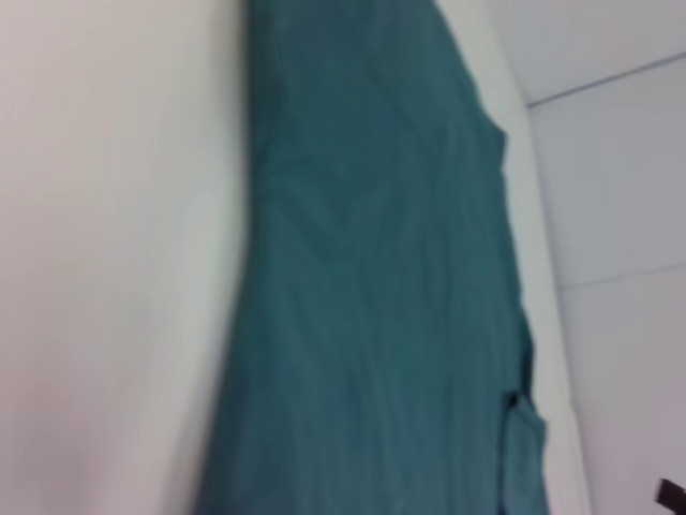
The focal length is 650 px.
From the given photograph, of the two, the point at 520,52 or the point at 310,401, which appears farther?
the point at 520,52

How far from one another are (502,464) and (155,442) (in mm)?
384

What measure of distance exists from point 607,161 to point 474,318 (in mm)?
641

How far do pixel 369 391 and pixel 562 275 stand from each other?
2.498 feet

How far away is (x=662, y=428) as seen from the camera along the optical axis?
84.6cm

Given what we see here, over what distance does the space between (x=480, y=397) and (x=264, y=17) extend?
0.326 metres

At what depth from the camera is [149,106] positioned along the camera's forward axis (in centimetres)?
24.0

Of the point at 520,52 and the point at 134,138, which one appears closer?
the point at 134,138

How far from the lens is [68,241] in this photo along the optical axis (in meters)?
0.192

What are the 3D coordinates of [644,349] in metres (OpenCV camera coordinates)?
(0.422, 0.120, 0.901)

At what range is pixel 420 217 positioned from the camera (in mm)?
487

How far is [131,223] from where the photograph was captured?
0.711ft

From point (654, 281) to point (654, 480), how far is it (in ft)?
0.899

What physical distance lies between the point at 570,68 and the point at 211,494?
1073 millimetres

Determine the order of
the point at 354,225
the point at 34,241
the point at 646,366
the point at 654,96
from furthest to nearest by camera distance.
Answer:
the point at 654,96 → the point at 646,366 → the point at 354,225 → the point at 34,241

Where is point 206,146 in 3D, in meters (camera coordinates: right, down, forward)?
(-0.053, -0.047, 0.266)

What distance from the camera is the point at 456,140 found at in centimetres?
64.2

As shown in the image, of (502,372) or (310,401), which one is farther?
(502,372)

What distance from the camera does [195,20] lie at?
28.2 centimetres

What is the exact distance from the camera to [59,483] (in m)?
0.170

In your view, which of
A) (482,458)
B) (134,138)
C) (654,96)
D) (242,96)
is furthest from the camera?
(654,96)

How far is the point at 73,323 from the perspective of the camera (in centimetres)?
18.6

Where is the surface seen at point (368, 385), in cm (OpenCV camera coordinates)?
(1.7, 6.4, 33.5)
